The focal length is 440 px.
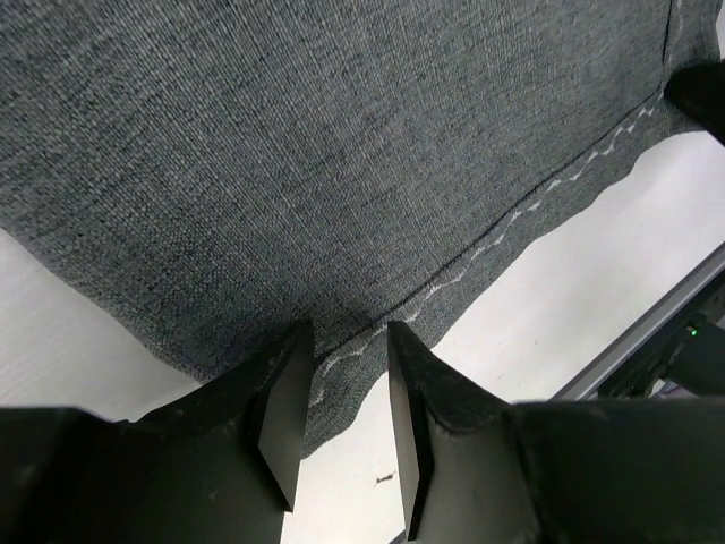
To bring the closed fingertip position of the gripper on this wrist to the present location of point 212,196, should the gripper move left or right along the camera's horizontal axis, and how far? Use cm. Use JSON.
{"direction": "left", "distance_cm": 3.2}

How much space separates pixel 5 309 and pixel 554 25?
0.17 m

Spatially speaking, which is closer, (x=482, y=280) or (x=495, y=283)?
(x=482, y=280)

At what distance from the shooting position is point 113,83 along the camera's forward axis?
8.7 centimetres

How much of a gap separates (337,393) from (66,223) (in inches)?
4.10

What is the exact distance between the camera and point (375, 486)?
227mm

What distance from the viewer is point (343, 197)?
130mm

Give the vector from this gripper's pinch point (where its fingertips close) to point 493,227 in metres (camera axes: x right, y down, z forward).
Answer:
(0.055, -0.036, 0.021)

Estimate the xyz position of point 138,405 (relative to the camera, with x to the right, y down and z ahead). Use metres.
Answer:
(-0.066, 0.037, 0.128)

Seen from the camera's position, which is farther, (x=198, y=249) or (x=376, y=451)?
(x=376, y=451)

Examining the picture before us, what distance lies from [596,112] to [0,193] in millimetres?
190

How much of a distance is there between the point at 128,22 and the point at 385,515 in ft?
0.83

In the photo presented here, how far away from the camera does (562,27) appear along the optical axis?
0.473 ft

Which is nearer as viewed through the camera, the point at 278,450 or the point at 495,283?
the point at 278,450

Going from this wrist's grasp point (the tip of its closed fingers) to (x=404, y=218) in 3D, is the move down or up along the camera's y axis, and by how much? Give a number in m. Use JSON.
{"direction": "up", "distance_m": 0.036}

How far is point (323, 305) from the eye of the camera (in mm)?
145

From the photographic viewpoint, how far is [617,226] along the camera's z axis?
0.24 metres

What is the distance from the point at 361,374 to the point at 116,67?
0.12m

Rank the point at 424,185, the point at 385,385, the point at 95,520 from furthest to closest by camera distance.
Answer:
1. the point at 385,385
2. the point at 424,185
3. the point at 95,520

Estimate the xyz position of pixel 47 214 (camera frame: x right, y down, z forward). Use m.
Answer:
(-0.066, -0.013, 0.090)

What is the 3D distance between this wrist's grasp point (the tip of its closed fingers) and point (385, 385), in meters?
0.05

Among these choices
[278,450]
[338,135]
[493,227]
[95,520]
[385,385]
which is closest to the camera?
[95,520]

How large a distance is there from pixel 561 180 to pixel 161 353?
161mm

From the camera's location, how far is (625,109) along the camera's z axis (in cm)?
18.1

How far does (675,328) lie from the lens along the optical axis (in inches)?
14.79

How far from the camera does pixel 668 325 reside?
0.37 metres

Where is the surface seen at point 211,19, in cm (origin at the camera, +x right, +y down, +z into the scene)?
(-3.2, -5.4, 9.1)
